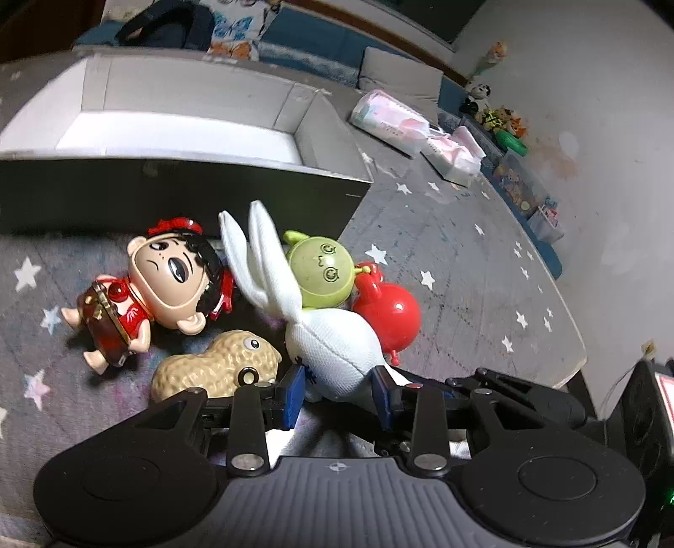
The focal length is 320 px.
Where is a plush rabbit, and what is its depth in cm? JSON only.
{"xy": [335, 343], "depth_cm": 15.2}
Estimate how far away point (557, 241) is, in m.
1.68
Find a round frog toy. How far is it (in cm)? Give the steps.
Position in the image: (321, 265)
Edges: (319, 236), (341, 303)
Size in the image = √((341 - 319)² + (303 - 236)²) = 71 px
Physical size ≈ 4.4 cm
Depth = focal length × physical size / size in the image = 320 × 4.4 / 71 = 19.8 cm
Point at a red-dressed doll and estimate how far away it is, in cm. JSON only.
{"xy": [176, 282], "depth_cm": 13.8}
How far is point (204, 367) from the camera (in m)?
0.13
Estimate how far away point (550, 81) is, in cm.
146.3
